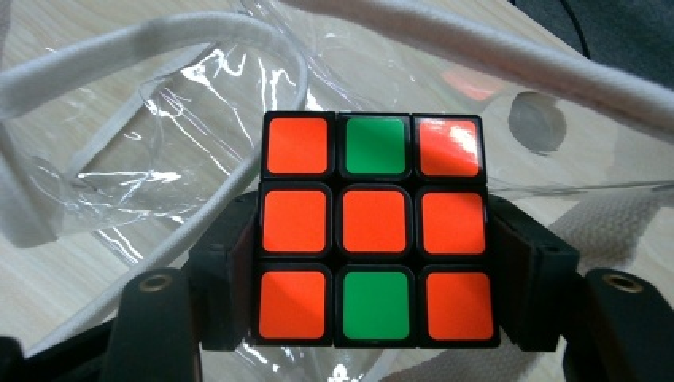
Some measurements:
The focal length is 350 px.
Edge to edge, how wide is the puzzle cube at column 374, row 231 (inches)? Around 2.1 in
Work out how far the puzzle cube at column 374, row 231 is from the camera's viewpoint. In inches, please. Around 3.2 in
